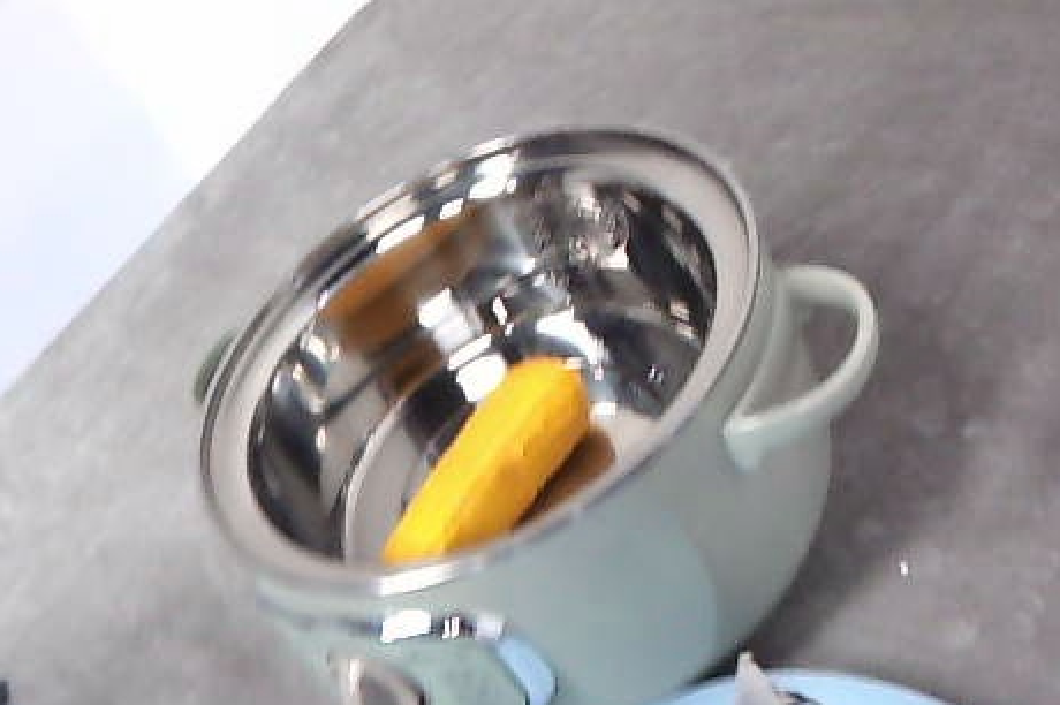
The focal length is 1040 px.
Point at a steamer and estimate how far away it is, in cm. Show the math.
Location: (667, 584)
Endpoints: (311, 657), (757, 223)
Size in the image = √((757 - 311)² + (657 - 223)²) = 622 px
Real size ≈ 23.0 cm
Distance from the camera = focal length · real size / size in the image = 1040 · 23.0 / 622 = 38.5 cm
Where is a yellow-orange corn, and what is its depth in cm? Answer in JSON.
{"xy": [498, 452], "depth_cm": 42.5}
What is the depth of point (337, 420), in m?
0.481
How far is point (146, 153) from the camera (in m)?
1.431
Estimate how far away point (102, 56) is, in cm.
131.2
